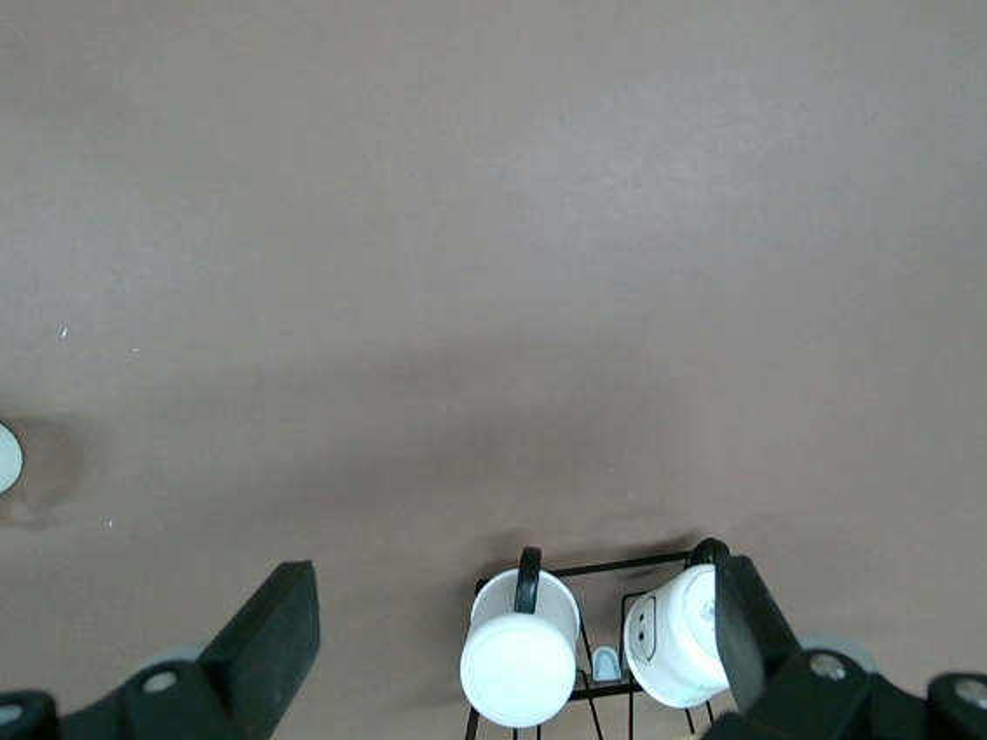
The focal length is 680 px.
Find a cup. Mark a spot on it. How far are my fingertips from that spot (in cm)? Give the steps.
Where the fingertips would meet: at (518, 569), depth ≈ 16.4 cm
Cup: at (520, 644), depth ≈ 49.5 cm
Ahead = object depth − fingertip depth = 49.5 − 16.4 = 33.1 cm
Right of the fingertips ≈ -2.0 cm
Down from the fingertips ≈ 17.7 cm
Distance = √(ahead² + right² + down²) = √(33.1² + (-2.0)² + 17.7²) = 37.6 cm
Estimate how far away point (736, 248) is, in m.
0.609
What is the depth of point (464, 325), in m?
0.616
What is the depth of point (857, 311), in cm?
61.6
